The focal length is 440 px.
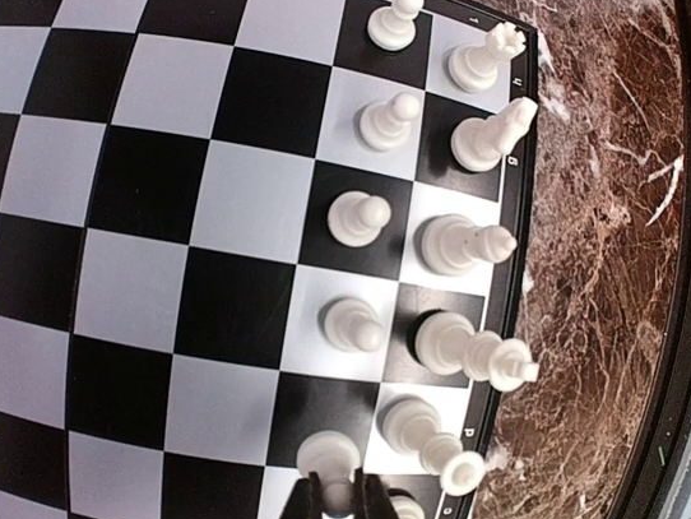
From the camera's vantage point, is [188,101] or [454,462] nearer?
[454,462]

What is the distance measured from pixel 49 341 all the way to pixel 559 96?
215 mm

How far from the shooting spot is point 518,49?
0.377 ft

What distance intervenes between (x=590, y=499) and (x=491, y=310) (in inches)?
5.27

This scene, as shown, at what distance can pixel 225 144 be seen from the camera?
0.121 metres

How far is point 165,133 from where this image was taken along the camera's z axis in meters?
0.117

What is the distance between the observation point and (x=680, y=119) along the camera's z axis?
0.190 metres

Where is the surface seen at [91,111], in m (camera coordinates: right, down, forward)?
(-0.076, -0.045, 0.111)

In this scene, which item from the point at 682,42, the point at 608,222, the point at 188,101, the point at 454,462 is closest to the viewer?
the point at 454,462

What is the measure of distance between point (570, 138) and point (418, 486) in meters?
0.153

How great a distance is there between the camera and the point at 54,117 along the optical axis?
108 mm

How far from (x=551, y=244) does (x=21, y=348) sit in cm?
19.5

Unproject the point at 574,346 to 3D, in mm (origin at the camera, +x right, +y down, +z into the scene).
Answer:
(99, 37, 169)

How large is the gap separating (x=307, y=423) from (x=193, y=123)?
96 mm

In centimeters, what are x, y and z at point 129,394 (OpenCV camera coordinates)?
(-6.3, 4.0, 11.4)

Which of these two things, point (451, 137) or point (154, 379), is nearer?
point (154, 379)

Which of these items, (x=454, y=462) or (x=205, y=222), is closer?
(x=454, y=462)

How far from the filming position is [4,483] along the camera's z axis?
10.3 cm

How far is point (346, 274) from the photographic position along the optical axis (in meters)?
0.129

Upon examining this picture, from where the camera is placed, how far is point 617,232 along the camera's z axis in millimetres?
175

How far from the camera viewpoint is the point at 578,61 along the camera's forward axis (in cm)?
17.2

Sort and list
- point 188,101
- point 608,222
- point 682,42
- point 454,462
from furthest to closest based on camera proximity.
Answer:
1. point 682,42
2. point 608,222
3. point 188,101
4. point 454,462

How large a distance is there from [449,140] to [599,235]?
0.299 ft
